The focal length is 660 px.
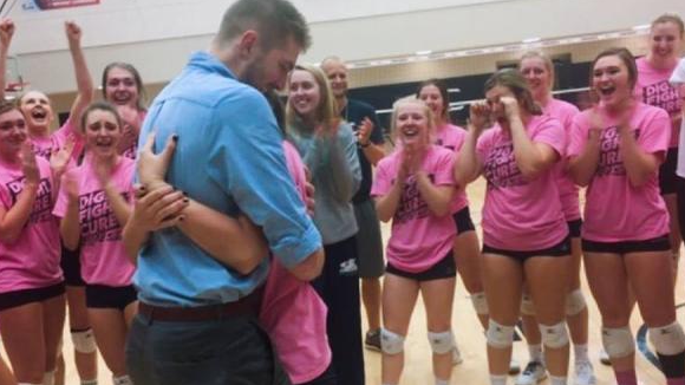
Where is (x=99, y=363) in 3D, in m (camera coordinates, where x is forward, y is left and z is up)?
(4.96, 1.84, -1.30)

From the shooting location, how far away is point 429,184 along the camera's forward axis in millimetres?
3282

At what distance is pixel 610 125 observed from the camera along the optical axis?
3098 mm

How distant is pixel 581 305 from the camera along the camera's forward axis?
3.60 metres

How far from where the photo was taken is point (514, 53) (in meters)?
11.4

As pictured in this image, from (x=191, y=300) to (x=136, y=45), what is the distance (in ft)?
33.3

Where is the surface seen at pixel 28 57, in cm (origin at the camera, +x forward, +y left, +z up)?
(1074, 519, 224)

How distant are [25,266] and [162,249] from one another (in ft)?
5.65

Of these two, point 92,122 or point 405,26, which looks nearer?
point 92,122

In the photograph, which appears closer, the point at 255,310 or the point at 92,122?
the point at 255,310

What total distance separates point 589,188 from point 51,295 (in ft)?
8.71

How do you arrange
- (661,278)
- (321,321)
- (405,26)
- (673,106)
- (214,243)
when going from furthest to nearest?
(405,26), (673,106), (661,278), (321,321), (214,243)

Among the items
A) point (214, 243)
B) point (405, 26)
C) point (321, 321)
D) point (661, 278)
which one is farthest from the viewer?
point (405, 26)

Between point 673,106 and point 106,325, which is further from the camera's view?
point 673,106

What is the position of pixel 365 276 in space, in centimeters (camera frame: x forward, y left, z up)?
(443, -16, -57)

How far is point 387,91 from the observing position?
11.9m

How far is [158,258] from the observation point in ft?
5.63

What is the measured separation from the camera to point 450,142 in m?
4.05

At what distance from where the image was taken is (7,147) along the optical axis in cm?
306

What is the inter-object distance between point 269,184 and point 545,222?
1.91m

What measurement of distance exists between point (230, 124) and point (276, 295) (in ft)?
1.77

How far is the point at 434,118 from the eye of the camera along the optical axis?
3.81 meters

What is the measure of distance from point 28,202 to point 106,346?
0.76 meters
